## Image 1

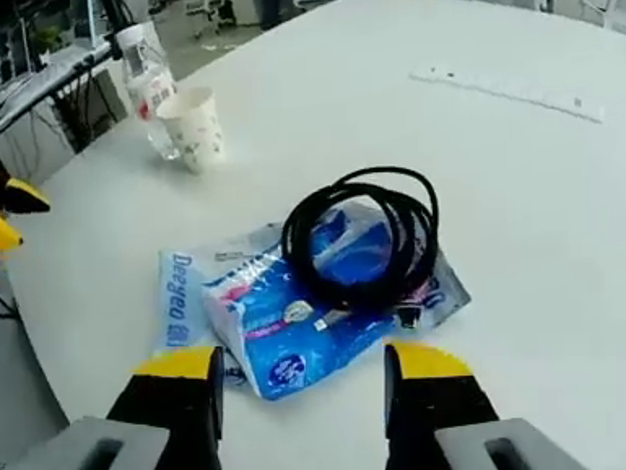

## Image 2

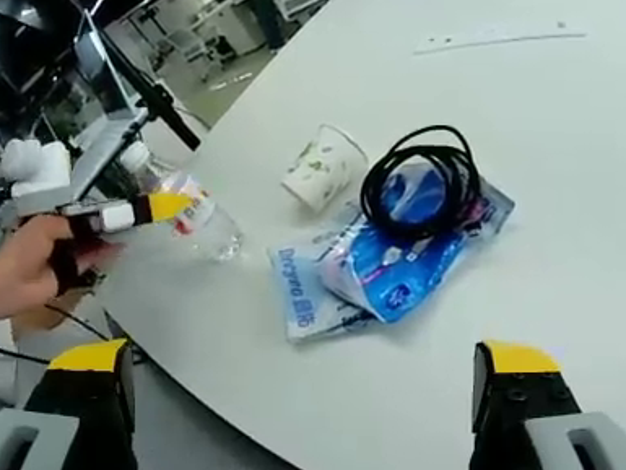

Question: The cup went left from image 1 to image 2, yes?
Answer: No

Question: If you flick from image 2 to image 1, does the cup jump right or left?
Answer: Left

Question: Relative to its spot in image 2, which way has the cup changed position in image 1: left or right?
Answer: Left

